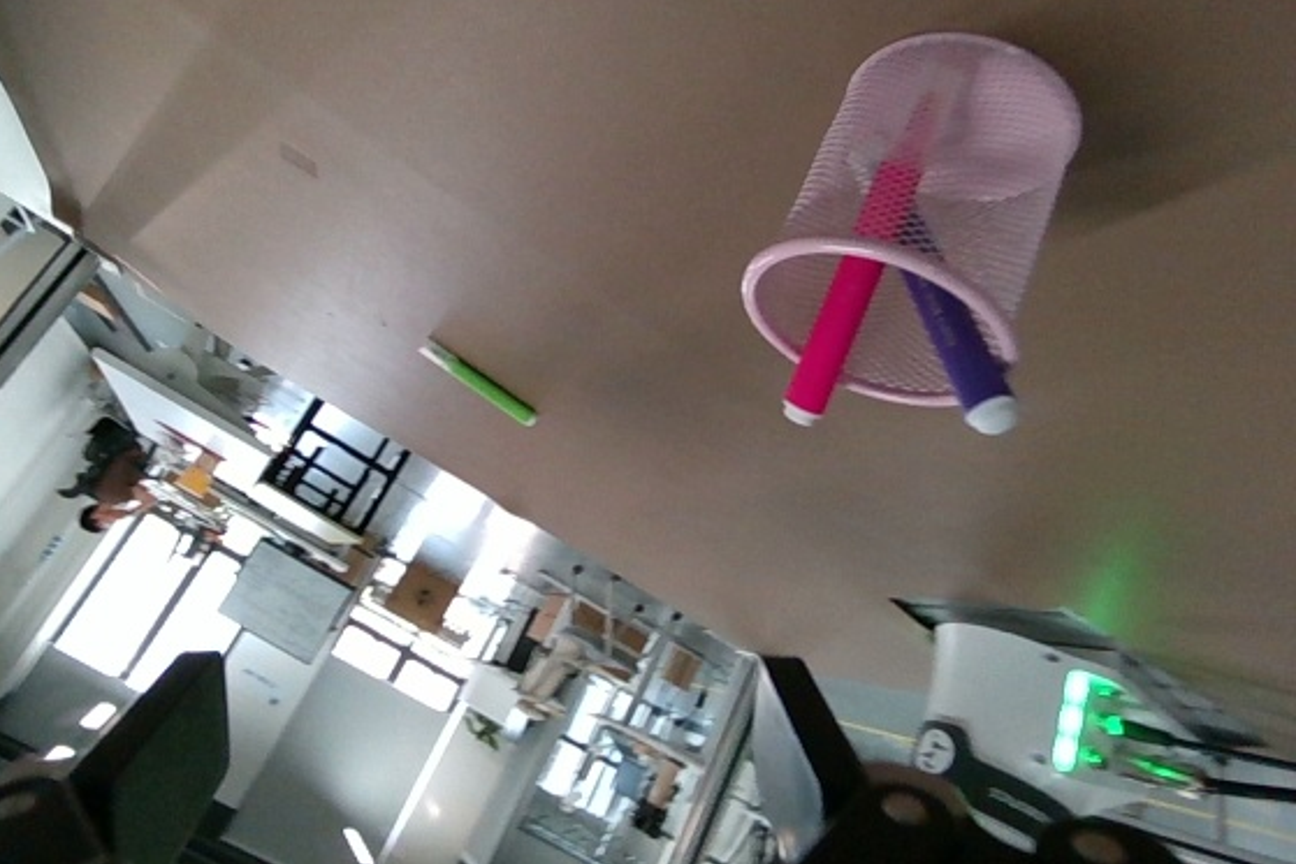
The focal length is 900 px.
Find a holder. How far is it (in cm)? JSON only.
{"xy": [995, 160], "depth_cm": 28.9}
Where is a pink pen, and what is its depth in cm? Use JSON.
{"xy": [886, 211], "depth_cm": 27.9}
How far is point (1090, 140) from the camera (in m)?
0.310
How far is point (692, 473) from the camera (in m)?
0.801
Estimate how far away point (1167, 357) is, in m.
0.384
